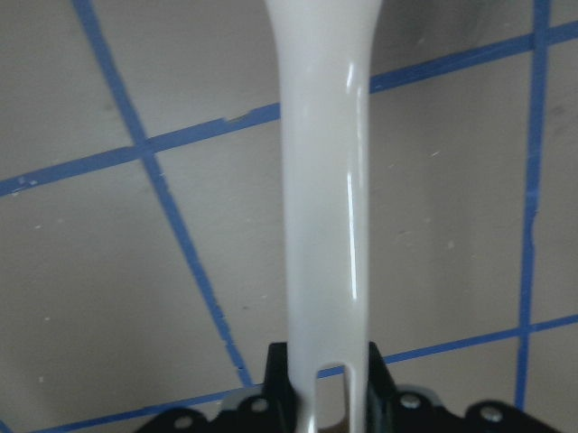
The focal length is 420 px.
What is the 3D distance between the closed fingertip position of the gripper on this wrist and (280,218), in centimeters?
14.5

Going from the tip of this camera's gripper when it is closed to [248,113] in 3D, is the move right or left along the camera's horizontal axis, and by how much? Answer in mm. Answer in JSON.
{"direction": "left", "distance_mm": 37}

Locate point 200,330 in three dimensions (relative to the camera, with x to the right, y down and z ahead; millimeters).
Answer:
(-73, 92, 341)

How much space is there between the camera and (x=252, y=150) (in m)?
0.267

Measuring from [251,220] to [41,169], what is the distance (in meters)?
0.138

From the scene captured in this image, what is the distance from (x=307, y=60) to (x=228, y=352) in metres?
0.301

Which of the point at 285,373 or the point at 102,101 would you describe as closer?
the point at 285,373

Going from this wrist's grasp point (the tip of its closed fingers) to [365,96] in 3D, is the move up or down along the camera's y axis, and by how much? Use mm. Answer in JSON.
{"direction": "up", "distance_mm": 88}

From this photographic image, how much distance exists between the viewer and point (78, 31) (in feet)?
0.748

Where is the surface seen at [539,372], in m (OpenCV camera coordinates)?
(0.231, 0.143, 0.386)

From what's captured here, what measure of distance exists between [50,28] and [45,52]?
0.045 feet

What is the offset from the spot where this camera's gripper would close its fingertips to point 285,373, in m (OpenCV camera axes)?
(-0.014, -0.008, -0.025)

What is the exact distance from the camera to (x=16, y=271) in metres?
0.304

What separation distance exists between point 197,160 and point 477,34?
0.597ft

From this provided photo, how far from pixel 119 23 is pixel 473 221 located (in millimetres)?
260

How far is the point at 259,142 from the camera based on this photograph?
0.264 m

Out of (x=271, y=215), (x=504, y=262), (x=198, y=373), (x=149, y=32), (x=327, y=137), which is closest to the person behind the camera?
(x=327, y=137)

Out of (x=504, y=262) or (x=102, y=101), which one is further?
(x=504, y=262)

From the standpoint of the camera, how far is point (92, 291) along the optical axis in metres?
0.316

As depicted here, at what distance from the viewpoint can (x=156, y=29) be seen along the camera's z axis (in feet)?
0.753

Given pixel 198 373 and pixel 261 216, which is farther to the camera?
pixel 198 373

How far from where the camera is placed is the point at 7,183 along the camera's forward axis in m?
0.270

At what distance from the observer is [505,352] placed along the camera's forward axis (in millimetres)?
371

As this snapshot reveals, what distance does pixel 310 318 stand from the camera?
0.113m

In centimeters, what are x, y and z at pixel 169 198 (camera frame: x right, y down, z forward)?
(-8.1, -1.3, 28.1)

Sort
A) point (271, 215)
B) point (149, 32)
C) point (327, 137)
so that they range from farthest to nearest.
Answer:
point (271, 215) > point (149, 32) > point (327, 137)

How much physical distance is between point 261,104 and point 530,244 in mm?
225
